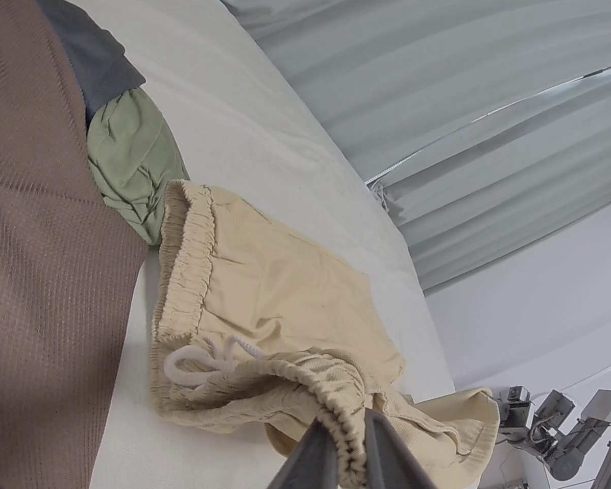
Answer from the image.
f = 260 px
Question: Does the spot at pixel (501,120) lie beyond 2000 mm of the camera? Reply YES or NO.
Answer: NO

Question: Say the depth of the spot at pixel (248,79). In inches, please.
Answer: 22.9 in

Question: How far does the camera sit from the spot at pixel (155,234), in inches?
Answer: 7.7 in

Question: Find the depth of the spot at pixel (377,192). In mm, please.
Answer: 1448 mm

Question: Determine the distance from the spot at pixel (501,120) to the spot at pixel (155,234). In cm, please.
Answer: 152.8 cm

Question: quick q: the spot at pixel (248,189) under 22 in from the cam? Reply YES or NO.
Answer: YES

